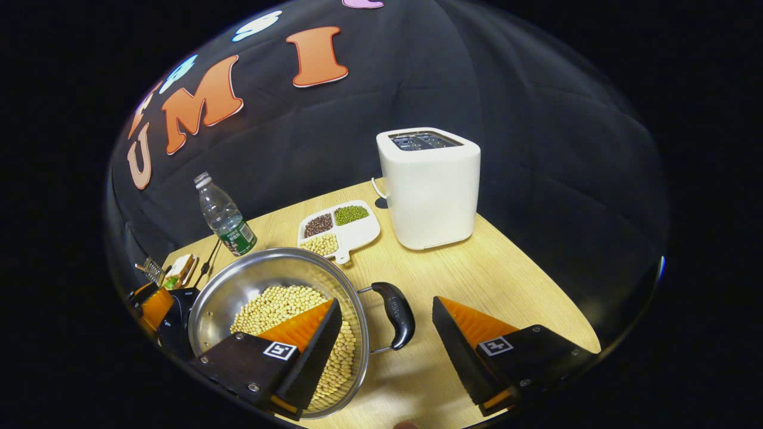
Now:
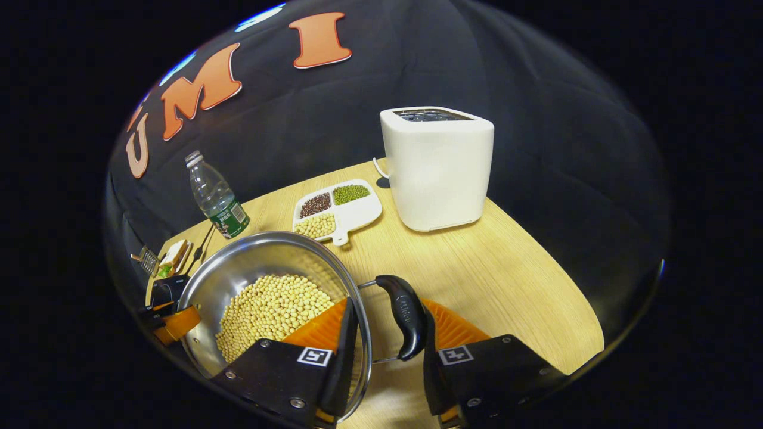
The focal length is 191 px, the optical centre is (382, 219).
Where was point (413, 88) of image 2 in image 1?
[408, 107]
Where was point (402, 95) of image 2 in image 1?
[398, 113]
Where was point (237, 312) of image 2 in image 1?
[247, 319]
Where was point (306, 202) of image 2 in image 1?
[309, 222]
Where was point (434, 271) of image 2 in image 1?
[427, 285]
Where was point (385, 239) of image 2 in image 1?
[384, 257]
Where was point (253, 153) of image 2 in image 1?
[256, 172]
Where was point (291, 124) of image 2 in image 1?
[292, 144]
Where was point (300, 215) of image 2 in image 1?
[304, 235]
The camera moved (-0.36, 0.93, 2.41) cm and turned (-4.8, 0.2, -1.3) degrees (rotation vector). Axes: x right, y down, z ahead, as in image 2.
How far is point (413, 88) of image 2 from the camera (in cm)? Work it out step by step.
Match in image 1: (408, 107)
Lens distortion: too large to triangulate
Depth ≈ 44.1 cm
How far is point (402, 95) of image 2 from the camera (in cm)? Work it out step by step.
Match in image 1: (398, 113)
Lens distortion: too large to triangulate
Depth ≈ 45.7 cm
